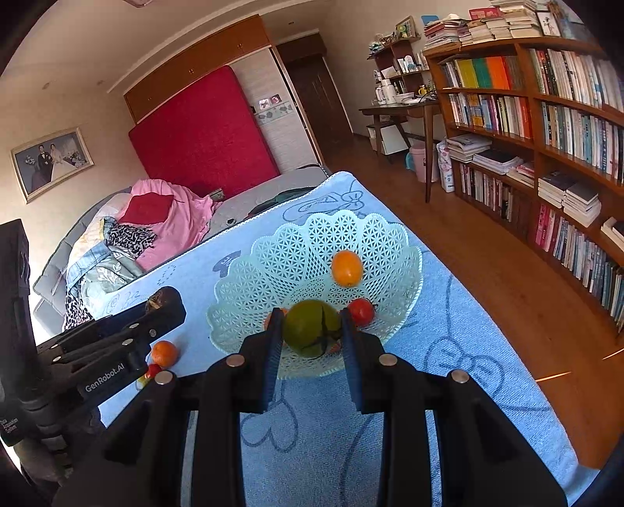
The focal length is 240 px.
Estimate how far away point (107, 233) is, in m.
1.16
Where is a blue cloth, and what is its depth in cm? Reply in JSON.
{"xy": [311, 451], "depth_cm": 13.8}
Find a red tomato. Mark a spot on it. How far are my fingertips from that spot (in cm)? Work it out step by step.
Where the fingertips would meet: at (311, 322), depth ≈ 12.9 cm
Red tomato: at (360, 309), depth ≈ 20.7 cm
Ahead = object depth − fingertip depth = 20.7 − 12.9 = 7.8 cm
Right of the fingertips ≈ 4.5 cm
Down from the fingertips ≈ 1.1 cm
Straight-line distance = √(ahead² + right² + down²) = √(7.8² + 4.5² + 1.1²) = 9.1 cm
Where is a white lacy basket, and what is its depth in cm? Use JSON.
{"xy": [287, 268], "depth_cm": 30.7}
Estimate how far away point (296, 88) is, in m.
4.28
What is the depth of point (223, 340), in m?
0.20
